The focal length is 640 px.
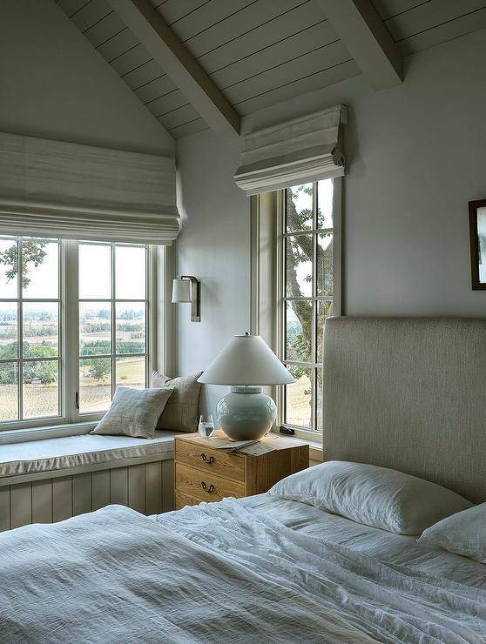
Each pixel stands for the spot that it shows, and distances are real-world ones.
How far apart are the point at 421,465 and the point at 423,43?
1.81 metres

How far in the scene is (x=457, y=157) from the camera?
2.70 meters

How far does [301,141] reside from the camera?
334cm

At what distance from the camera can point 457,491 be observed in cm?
255

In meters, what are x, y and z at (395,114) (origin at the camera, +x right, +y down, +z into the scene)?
(0.70, -0.95, 2.95)

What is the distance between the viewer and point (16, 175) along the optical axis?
381 centimetres

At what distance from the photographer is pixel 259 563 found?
2010 millimetres

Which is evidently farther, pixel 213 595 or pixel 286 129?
pixel 286 129

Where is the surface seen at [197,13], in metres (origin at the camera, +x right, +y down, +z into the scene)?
(-0.24, -1.62, 3.37)

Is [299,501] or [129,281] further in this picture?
[129,281]

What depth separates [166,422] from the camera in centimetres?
418

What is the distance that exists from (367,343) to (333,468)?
601 mm

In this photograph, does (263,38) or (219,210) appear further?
(219,210)

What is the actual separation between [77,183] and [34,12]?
104 cm

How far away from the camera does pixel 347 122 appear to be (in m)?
3.17

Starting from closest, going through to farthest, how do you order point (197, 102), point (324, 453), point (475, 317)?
point (475, 317) < point (324, 453) < point (197, 102)

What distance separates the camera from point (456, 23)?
2.63 m

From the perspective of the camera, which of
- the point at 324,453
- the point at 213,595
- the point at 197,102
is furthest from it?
the point at 197,102

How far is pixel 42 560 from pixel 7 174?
2543 millimetres

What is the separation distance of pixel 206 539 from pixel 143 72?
3.00 meters

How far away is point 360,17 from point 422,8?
256mm

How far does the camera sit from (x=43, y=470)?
3.43 metres

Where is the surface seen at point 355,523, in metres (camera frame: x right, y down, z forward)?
(0.42, 0.76, 2.41)
